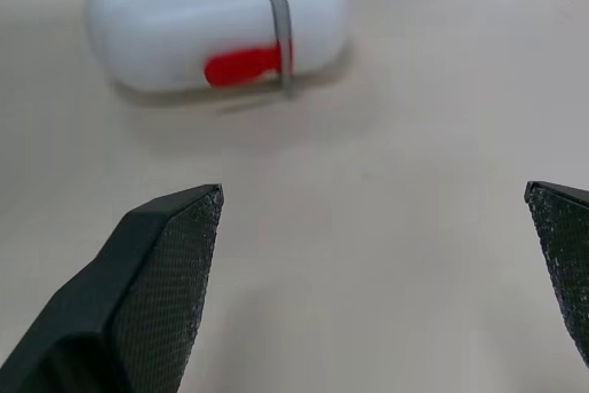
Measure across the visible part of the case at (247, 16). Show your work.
Real size ≈ 10.5 cm
Opposite edges: (86, 20), (348, 15)
Size in the image = sqrt((348 - 86)^2 + (20 - 15)^2) = 262 px
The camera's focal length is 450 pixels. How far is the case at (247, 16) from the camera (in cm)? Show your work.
Depth = focal length * real size / size in the image = 450 * 10.5 / 262 = 18.0 cm
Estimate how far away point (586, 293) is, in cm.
7.9
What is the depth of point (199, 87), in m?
0.187
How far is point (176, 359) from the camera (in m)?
0.073
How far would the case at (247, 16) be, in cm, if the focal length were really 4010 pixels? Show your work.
Depth = focal length * real size / size in the image = 4010 * 10.5 / 262 = 160.7 cm
